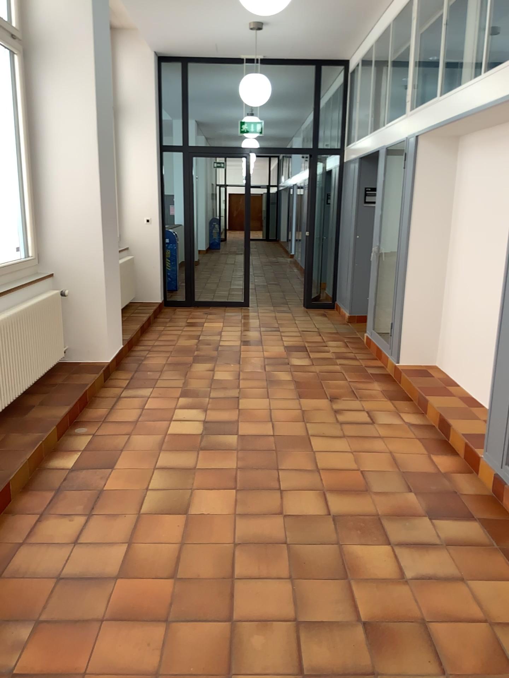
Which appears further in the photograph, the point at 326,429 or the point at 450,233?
the point at 450,233

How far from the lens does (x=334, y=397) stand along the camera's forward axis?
15.2ft

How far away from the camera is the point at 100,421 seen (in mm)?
4055

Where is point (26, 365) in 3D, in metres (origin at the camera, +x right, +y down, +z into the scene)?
(-1.64, 0.25, 4.06)

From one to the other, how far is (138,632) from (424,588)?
1186 millimetres

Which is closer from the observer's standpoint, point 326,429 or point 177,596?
point 177,596

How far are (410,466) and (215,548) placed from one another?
144 cm

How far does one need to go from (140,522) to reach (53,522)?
432mm

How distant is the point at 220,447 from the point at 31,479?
115 centimetres

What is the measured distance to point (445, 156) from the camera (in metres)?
4.72

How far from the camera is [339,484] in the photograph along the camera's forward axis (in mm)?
3225

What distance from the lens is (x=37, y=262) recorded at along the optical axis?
4852mm

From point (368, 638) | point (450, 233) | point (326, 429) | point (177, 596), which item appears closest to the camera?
point (368, 638)

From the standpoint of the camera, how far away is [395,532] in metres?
2.77

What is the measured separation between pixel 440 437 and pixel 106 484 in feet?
7.32

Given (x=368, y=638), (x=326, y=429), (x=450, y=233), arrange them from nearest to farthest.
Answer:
(x=368, y=638)
(x=326, y=429)
(x=450, y=233)

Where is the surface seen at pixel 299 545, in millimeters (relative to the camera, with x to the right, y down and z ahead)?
(217, 1009, 2645)

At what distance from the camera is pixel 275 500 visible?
9.98 ft

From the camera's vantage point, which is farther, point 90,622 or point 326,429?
point 326,429

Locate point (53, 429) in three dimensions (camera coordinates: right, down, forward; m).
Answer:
(-1.33, 0.65, 3.73)

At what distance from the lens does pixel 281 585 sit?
2.36 m

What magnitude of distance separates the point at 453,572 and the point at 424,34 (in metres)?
3.97

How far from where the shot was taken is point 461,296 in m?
4.74
